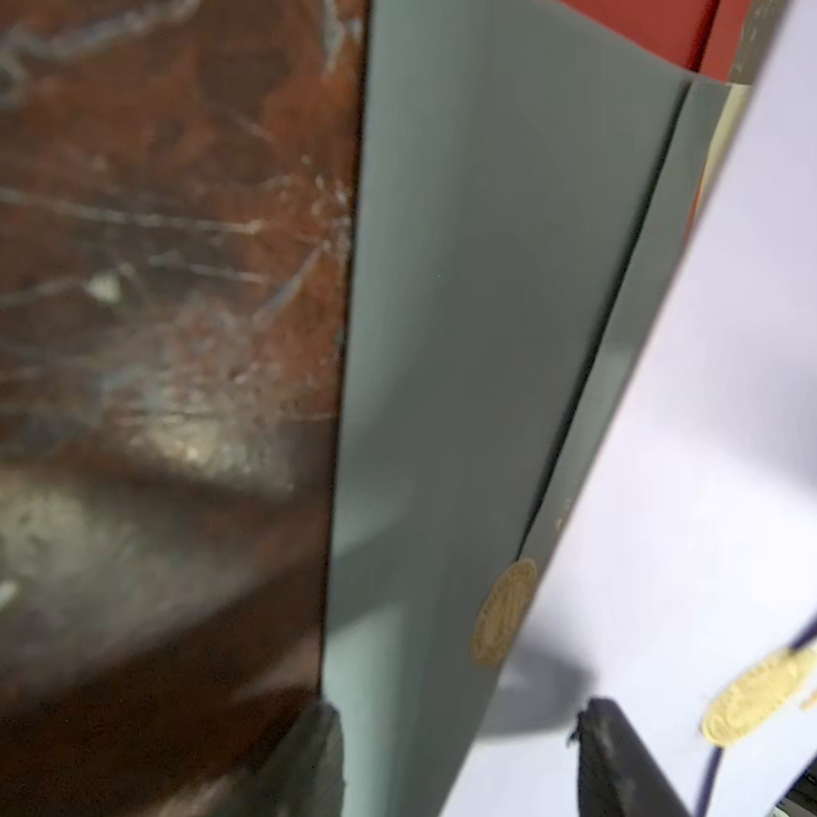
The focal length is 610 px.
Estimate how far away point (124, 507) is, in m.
0.06
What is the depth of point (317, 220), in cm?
6.6
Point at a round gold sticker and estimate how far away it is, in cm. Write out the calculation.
Pixel: (766, 686)
Opposite edges: (706, 738), (811, 648)
Span in pixels = sqrt((811 - 706)**2 + (738 - 648)**2) = 138 px
Actual span ~ 2.7 cm
Depth = focal length * actual span / span in pixels = 610 * 2.7 / 138 = 11.9 cm
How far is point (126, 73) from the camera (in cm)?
4.7
